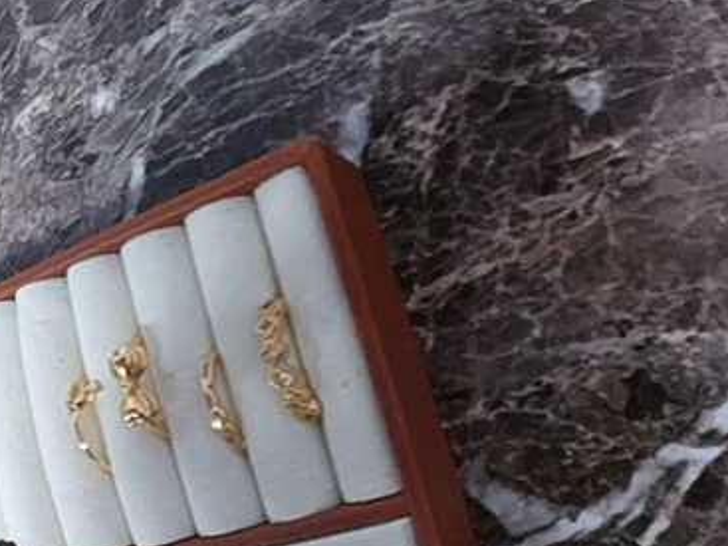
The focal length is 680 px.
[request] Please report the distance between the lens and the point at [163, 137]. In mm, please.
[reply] Looks like 147 millimeters.
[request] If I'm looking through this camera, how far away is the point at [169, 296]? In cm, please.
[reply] It's 11.6 centimeters away.
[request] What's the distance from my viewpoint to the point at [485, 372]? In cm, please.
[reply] It's 12.0 centimeters away.
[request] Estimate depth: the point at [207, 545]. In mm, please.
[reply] Close to 110 millimeters.
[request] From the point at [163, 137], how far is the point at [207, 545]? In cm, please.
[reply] Roughly 8.8 centimeters.
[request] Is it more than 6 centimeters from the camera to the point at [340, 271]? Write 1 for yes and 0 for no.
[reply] 1
